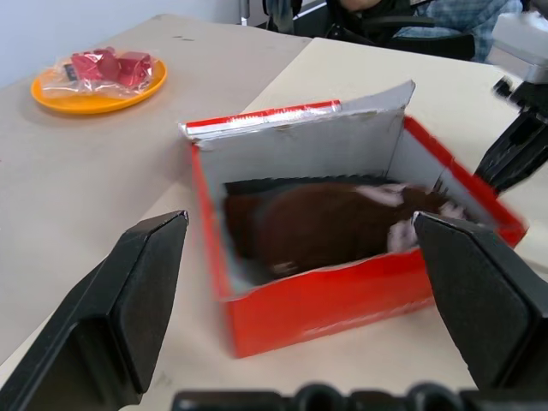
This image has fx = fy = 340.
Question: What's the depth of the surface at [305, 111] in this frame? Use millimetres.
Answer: approx. 295 millimetres

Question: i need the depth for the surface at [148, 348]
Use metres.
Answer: approx. 0.07 metres

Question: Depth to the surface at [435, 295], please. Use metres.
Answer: approx. 0.09 metres

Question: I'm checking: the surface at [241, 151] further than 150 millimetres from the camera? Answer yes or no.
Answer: yes

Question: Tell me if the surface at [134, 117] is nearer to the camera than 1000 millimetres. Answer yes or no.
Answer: yes

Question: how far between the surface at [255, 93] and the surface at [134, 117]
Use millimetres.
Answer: approx. 165 millimetres

